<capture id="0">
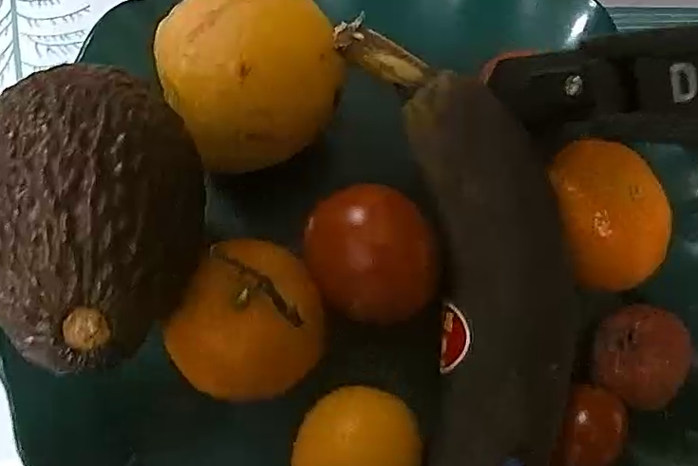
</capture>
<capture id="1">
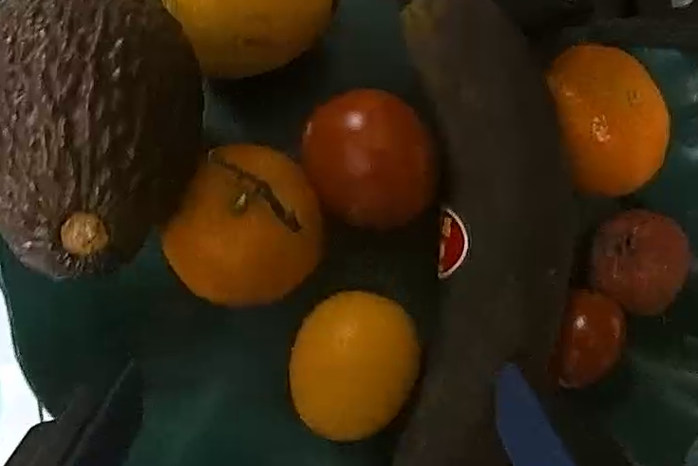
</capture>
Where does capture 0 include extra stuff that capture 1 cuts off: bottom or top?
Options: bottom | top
top
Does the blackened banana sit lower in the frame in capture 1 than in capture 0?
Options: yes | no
no
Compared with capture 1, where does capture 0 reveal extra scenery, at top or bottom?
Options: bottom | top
top
